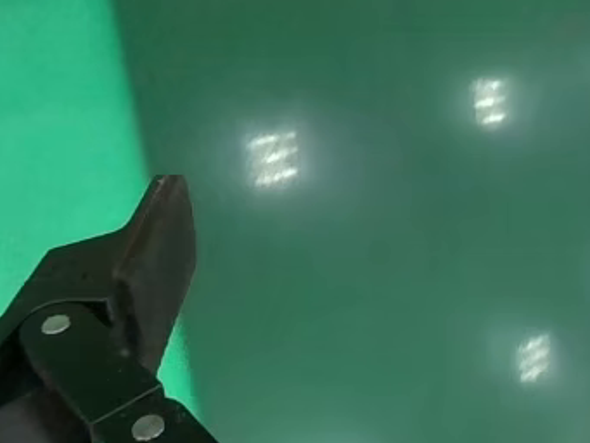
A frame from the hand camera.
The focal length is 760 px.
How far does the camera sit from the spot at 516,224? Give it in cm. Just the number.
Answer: 72.2
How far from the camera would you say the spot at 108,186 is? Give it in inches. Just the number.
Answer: 17.8
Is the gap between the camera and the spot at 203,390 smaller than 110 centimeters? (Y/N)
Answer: Y.
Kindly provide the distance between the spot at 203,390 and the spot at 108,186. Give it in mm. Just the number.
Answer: 148
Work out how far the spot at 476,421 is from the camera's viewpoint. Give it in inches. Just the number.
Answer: 27.5
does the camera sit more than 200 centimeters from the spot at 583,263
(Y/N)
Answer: N.
